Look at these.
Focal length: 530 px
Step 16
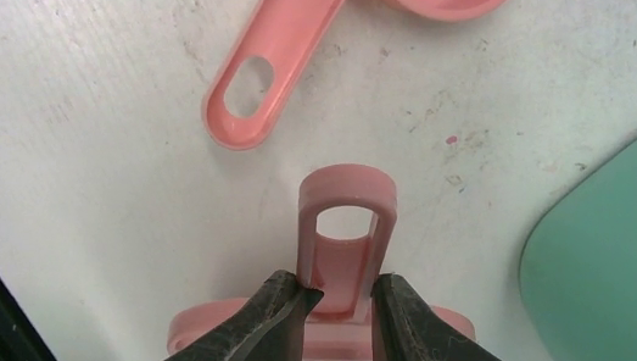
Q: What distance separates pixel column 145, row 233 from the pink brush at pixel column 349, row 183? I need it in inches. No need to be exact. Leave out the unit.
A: 6
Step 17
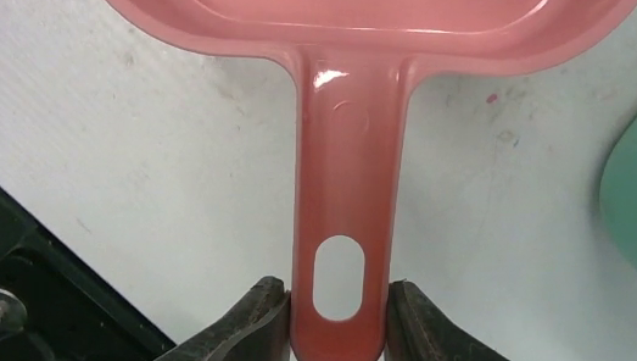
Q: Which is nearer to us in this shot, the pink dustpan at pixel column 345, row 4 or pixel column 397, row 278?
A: pink dustpan at pixel column 345, row 4
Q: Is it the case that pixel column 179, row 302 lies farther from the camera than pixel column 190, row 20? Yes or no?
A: yes
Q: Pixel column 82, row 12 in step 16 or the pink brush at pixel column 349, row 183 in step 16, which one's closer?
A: pink brush at pixel column 349, row 183 in step 16
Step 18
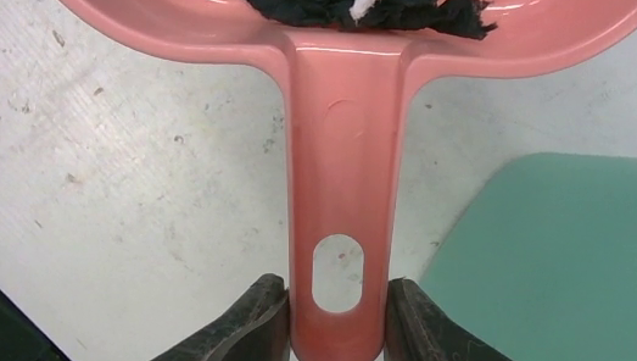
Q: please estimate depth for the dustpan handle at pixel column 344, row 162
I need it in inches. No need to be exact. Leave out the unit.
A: 5
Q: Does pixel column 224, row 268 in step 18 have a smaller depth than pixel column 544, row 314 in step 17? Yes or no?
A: no
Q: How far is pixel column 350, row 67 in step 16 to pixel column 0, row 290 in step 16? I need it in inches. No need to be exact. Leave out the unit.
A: 7
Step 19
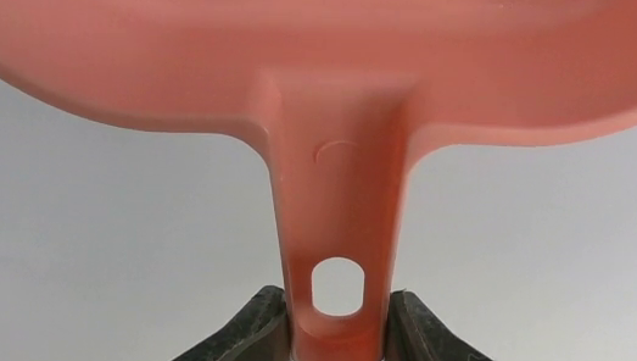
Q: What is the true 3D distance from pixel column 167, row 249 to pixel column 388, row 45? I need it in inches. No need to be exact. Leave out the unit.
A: 7
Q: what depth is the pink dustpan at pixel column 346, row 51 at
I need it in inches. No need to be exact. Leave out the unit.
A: 4
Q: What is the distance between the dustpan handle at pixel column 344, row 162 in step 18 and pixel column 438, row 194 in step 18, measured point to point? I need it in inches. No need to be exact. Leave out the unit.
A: 12
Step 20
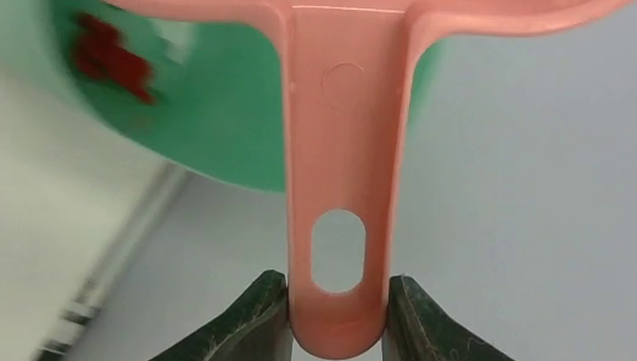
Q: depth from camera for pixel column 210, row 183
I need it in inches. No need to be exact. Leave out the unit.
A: 21
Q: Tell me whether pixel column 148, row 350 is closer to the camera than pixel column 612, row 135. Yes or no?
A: no
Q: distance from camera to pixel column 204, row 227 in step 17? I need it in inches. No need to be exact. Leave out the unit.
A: 11
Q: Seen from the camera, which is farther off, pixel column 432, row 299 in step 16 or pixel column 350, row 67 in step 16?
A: pixel column 432, row 299 in step 16
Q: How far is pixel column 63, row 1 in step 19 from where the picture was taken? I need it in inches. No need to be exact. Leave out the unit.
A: 4
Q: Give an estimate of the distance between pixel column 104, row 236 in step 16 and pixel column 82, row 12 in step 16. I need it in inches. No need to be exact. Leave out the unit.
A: 4
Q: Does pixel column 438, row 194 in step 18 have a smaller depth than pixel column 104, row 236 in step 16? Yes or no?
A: no
